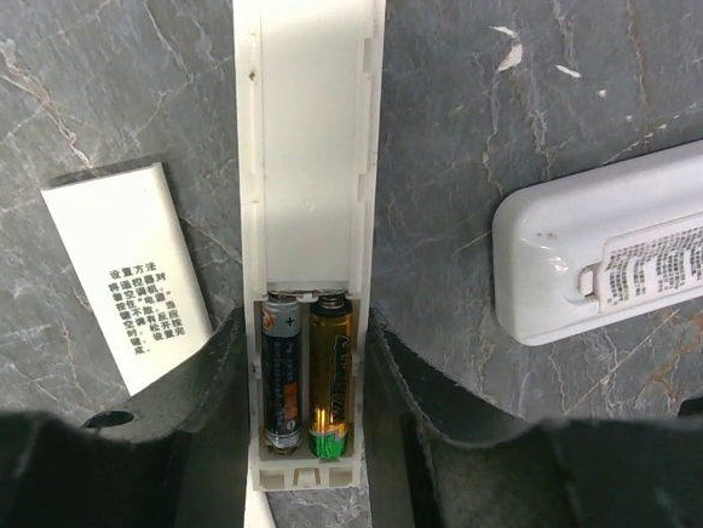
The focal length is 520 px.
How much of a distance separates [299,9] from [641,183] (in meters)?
0.103

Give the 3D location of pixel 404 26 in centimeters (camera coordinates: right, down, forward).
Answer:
(1.3, -5.8, 12.7)

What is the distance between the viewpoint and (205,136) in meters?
0.126

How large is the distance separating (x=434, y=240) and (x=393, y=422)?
0.294 ft

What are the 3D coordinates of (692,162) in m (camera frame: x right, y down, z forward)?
(0.093, -0.028, 0.149)

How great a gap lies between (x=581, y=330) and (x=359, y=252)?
81 mm

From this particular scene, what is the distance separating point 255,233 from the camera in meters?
0.116

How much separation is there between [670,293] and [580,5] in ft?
0.281

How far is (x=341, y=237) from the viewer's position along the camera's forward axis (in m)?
0.119

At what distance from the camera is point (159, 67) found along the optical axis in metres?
0.117

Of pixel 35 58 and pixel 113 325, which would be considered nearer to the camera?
pixel 35 58

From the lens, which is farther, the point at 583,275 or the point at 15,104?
the point at 583,275

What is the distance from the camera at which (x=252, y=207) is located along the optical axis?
4.44 inches

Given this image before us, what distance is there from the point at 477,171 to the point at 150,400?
107 mm

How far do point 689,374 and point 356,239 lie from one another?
0.167m

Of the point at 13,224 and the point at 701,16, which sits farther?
the point at 701,16

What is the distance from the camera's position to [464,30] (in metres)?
0.131

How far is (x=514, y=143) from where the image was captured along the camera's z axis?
5.84 inches

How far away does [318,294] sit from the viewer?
123mm

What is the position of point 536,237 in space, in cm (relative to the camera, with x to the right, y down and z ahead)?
(4.9, -0.7, 14.2)

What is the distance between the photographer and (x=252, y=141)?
0.107m
